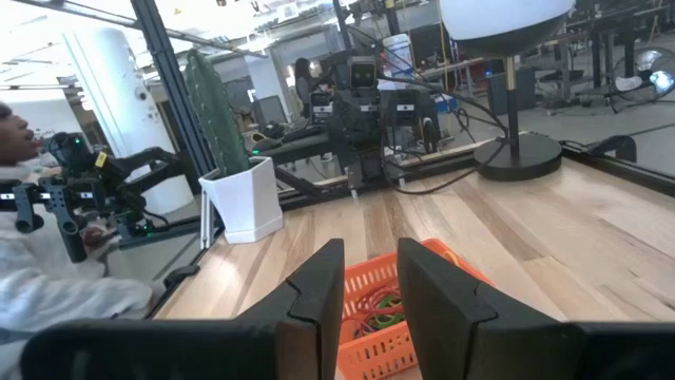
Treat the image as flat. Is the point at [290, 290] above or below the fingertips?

below

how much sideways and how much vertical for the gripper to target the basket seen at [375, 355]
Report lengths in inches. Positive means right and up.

[0.7, -6.3]

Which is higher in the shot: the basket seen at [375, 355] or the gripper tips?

the gripper tips

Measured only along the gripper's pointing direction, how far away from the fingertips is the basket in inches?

4.4

